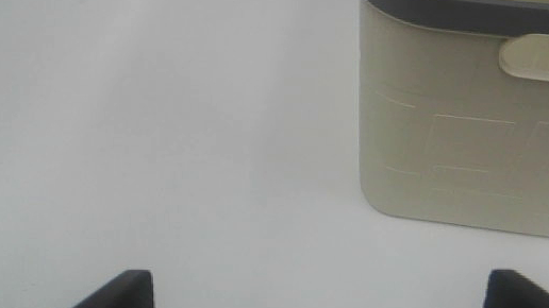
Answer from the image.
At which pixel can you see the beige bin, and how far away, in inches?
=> (x=478, y=156), 13.3 inches
